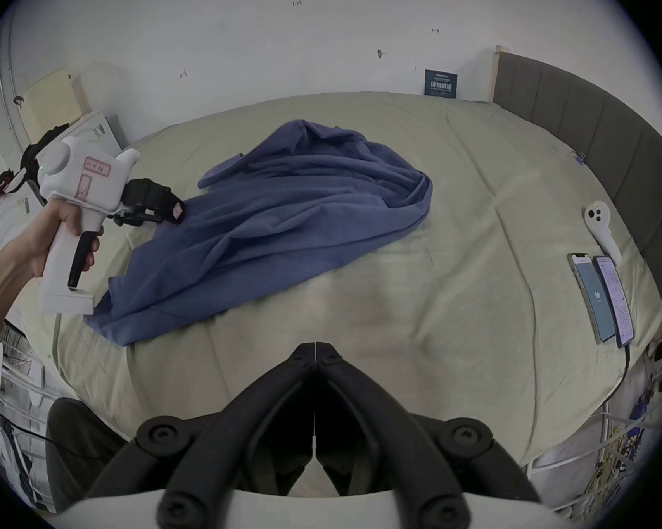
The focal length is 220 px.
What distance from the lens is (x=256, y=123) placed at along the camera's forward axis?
1.711 feet

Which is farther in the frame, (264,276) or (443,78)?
(443,78)

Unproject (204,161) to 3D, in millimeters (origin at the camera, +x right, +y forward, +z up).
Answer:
(-276, 396, 227)

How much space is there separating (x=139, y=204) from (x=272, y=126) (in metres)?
0.414

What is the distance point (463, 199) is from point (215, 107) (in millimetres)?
1205

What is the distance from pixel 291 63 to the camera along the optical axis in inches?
27.82

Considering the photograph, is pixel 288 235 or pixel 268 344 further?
pixel 288 235

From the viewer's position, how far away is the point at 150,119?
2.678 feet

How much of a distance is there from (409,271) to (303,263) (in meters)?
0.104

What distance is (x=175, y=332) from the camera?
181 millimetres

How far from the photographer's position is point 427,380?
151 mm

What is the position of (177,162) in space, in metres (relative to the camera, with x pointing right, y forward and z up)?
(-0.382, 0.421, 0.252)

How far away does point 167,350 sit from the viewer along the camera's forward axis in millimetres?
168

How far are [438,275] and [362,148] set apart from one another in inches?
8.16

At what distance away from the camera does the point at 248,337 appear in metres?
0.179

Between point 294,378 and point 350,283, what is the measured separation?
0.135m

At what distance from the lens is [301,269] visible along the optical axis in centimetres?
20.9

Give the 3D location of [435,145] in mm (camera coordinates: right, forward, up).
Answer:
(211, 365, 232)

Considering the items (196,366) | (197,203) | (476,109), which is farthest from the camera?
(476,109)

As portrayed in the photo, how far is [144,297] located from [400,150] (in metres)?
0.445

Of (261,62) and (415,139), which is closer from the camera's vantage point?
(415,139)

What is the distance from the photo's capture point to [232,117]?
0.637m

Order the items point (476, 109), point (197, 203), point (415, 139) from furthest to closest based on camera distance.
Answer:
point (476, 109), point (415, 139), point (197, 203)
